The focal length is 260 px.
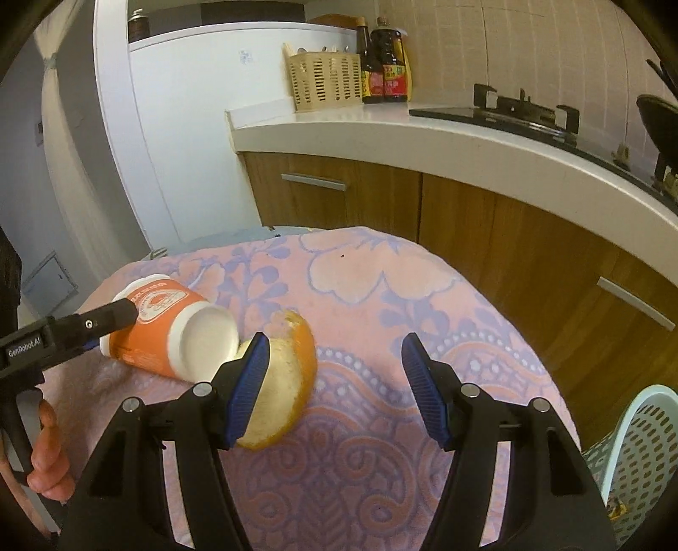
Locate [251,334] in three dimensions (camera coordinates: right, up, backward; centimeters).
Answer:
(-6.5, -4.4, -18.8)

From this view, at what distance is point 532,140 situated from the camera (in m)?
0.200

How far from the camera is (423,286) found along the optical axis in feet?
0.665

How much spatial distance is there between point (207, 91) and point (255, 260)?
401 mm

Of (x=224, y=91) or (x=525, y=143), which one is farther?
(x=224, y=91)

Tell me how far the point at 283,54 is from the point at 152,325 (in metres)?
0.623

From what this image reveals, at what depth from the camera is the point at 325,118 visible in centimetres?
33.8

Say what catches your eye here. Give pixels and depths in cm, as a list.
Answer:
- orange peel [287,377]: 10.9 cm
- white counter [423,132]: 22.6 cm
- gas hob [521,110]: 30.4 cm
- cream slotted basket [324,80]: 45.8 cm

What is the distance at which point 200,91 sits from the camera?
357 mm

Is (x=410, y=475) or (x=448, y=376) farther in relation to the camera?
(x=410, y=475)

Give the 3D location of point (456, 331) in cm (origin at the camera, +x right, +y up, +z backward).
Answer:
(8.4, -3.9, -16.7)

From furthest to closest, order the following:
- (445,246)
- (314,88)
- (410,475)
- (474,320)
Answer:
(314,88)
(445,246)
(474,320)
(410,475)

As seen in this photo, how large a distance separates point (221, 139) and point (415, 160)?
40.3 centimetres

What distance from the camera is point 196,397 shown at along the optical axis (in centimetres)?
6.8

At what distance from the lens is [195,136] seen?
1.306 feet

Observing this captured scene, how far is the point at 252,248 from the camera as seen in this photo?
0.267m

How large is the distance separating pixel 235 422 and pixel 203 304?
9.8cm

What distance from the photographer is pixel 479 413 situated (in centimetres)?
6.2
